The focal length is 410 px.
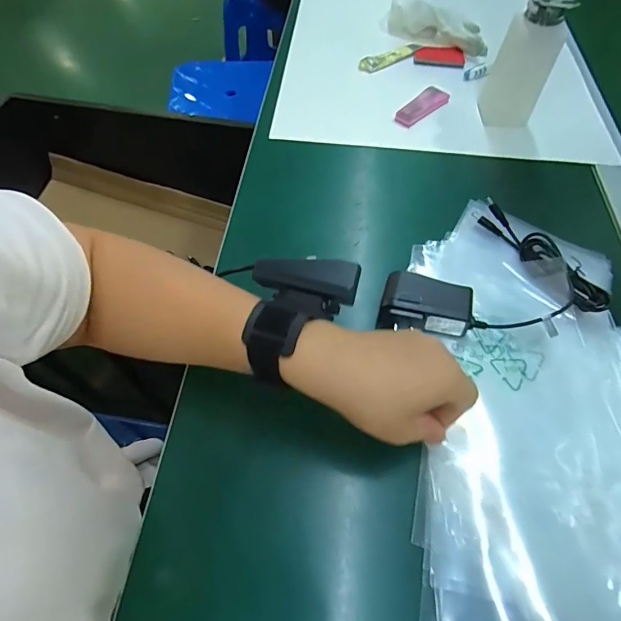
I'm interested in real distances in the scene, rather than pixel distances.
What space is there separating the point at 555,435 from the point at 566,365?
6.1 centimetres

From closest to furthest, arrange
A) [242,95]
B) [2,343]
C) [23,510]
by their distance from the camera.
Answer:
[23,510]
[2,343]
[242,95]

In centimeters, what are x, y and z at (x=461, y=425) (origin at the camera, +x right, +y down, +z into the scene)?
(11.3, 8.6, 30.6)

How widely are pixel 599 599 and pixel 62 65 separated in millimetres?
2924

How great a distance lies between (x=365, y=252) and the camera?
1.769 ft

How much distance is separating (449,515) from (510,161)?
0.399 metres

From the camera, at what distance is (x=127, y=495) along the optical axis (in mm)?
272

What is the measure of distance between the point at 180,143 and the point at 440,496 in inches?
26.46

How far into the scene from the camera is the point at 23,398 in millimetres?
202

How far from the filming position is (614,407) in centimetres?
31.1

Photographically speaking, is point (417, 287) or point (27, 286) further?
point (417, 287)

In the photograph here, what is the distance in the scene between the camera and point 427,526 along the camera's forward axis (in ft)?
0.896

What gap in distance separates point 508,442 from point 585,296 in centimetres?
14.9

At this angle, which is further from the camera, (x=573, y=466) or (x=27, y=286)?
(x=573, y=466)

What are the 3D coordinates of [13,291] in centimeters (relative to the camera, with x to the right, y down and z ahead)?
(-13.6, -0.9, 18.7)

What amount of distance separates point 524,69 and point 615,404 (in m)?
0.384

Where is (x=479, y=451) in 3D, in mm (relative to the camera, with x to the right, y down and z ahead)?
(124, 103, 299)

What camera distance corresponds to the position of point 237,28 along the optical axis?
4.493 ft

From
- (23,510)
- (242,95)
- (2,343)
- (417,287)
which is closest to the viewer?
(23,510)

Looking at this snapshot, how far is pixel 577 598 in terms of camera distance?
9.90 inches

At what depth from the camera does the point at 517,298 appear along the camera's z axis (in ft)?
1.215

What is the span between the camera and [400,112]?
51.2 cm

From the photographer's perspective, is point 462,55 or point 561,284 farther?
point 462,55
